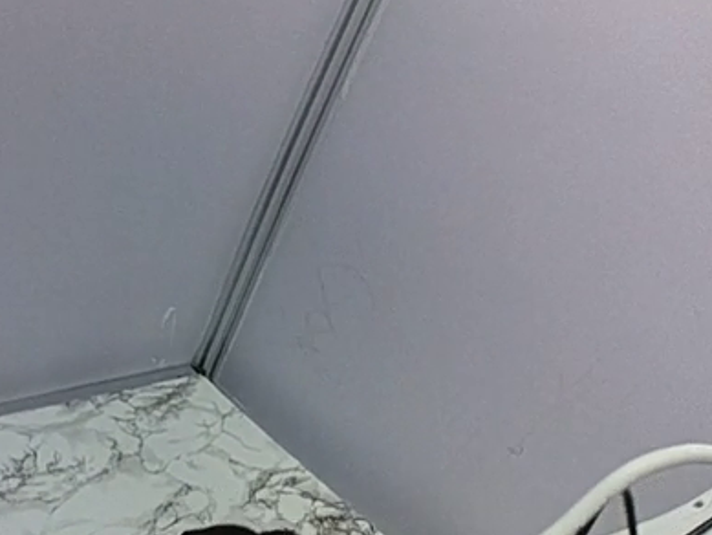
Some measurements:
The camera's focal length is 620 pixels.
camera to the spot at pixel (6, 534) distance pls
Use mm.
464

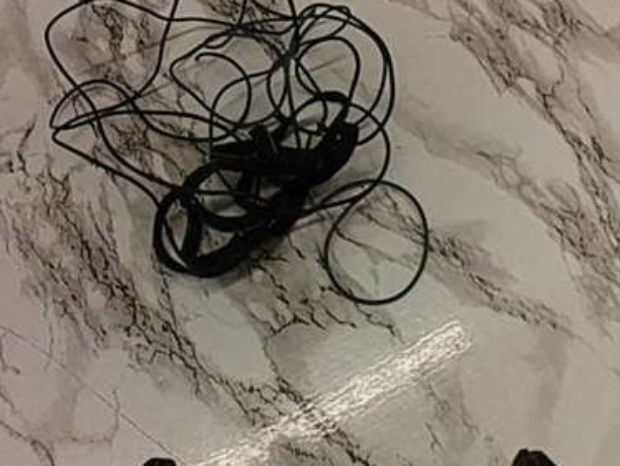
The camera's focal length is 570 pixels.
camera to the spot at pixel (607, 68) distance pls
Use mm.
301

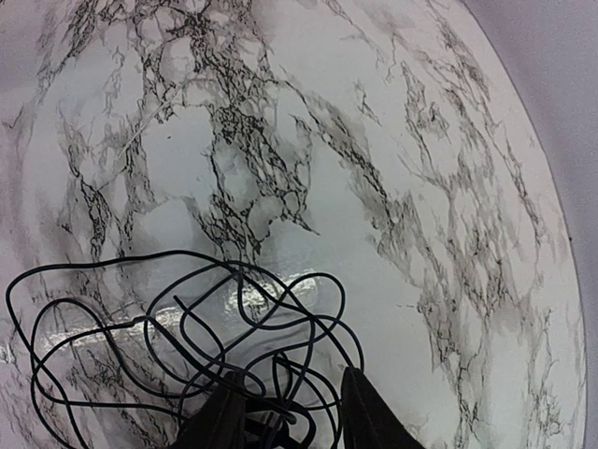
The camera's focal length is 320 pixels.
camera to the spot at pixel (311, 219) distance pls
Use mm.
180

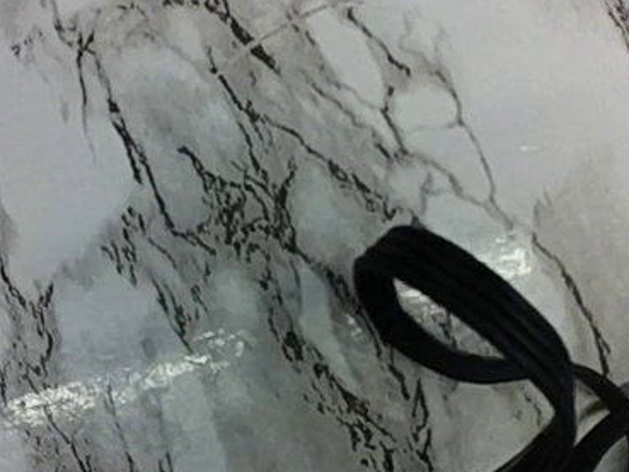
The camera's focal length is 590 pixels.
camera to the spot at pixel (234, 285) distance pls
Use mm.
97

